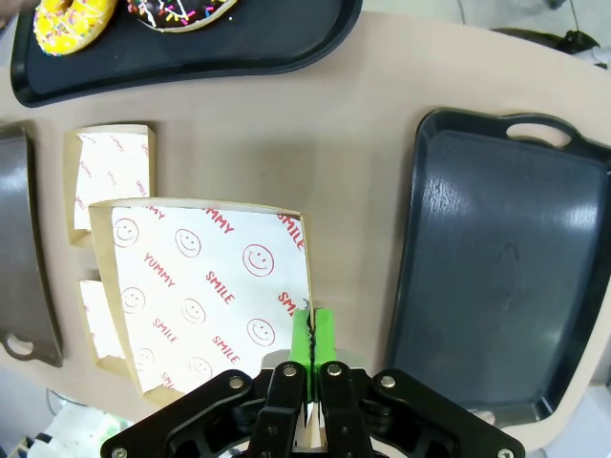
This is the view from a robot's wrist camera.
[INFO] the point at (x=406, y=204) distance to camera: 34.5 cm
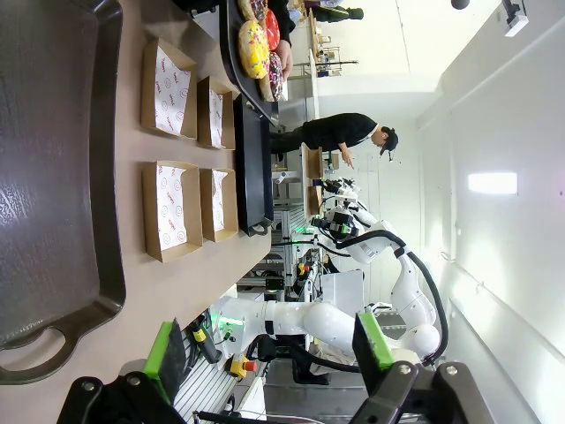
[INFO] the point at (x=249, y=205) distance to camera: 89.5 cm
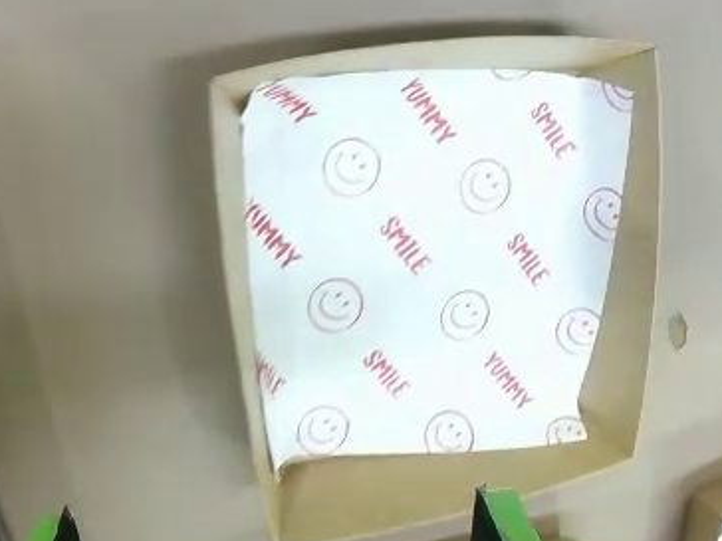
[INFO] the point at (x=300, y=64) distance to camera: 17.5 cm
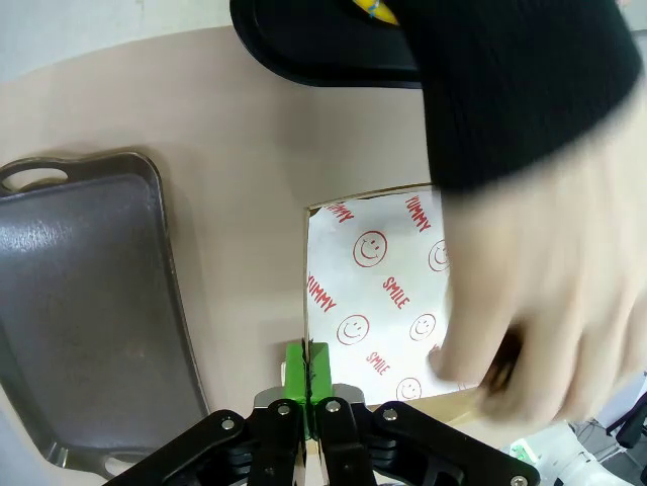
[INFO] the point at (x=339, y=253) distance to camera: 14.4 cm
